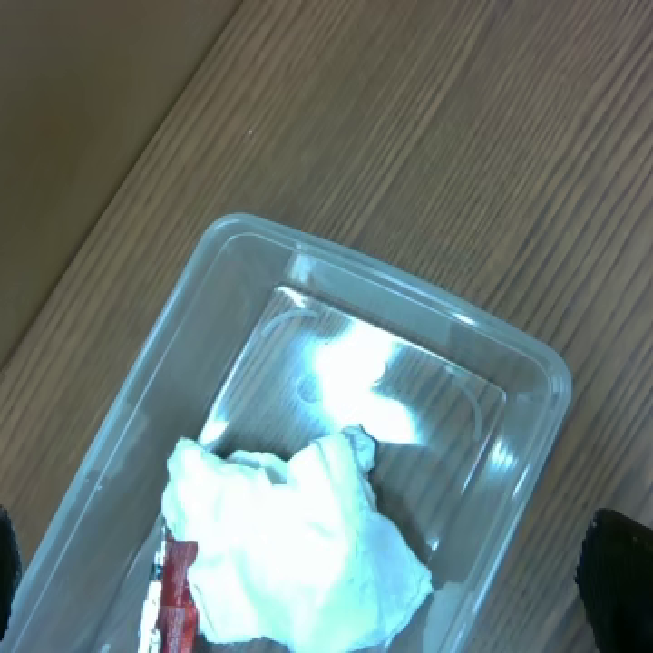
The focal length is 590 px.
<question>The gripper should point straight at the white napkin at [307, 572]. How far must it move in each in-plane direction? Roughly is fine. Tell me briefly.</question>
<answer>1 centimetre to the right and 18 centimetres down should do it.</answer>
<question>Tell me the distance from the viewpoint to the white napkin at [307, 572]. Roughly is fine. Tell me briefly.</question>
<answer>31 centimetres, roughly.</answer>
